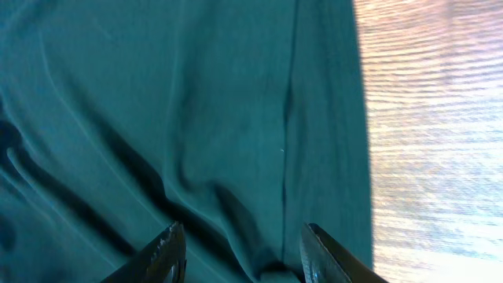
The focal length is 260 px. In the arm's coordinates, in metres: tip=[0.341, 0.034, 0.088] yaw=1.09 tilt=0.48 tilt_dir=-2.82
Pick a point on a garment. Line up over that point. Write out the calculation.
Garment: at (184, 107)
Spot straight below the gripper: (296, 175)
Offset right in the picture ≈ -0.098 m
Offset up in the picture ≈ 0.049 m
Picture right, in the arm's axes = (cos(yaw), sin(yaw)) = (cos(1.09), sin(1.09)) = (0.462, 0.887)
Picture up, in the arm's axes = (-sin(yaw), cos(yaw)) = (-0.887, 0.462)
Move = offset right × picture right + offset up × picture up = -0.098 × (0.462, 0.887) + 0.049 × (-0.887, 0.462) = (-0.089, -0.064) m
Target = tip + move = (0.341, 0.034) + (-0.089, -0.064) = (0.252, -0.030) m
Distance to move = √((-0.089)² + (-0.064)²) = 0.110 m
Lined up to begin with (within 0.02 m)? 0.110 ≥ 0.02, so no
